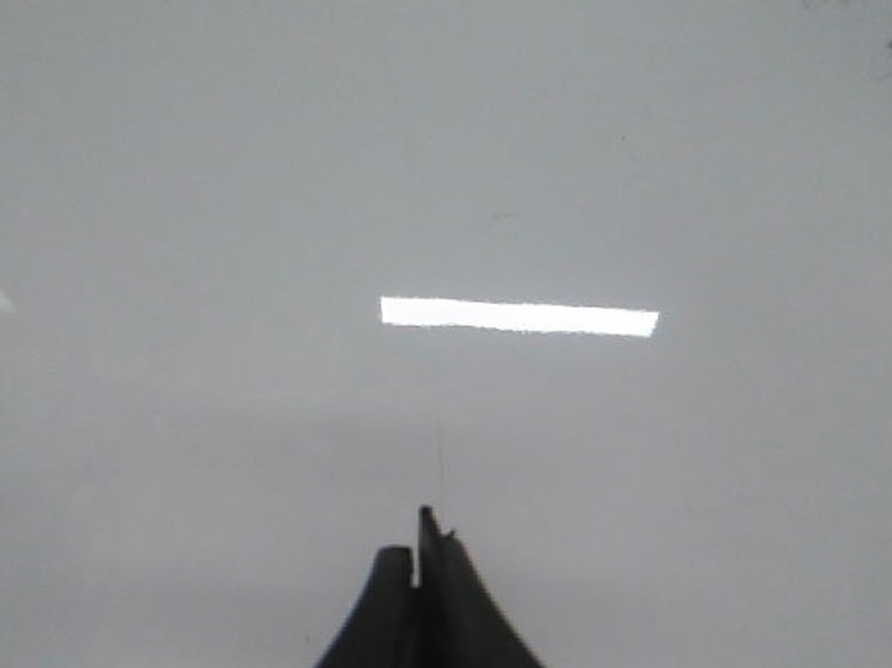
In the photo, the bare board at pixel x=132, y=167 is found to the left of the gripper.
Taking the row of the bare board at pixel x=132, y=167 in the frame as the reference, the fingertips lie below it.
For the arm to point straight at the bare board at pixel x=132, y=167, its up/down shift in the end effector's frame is 1.4 in up.
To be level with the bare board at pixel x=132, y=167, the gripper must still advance 9.0 in.
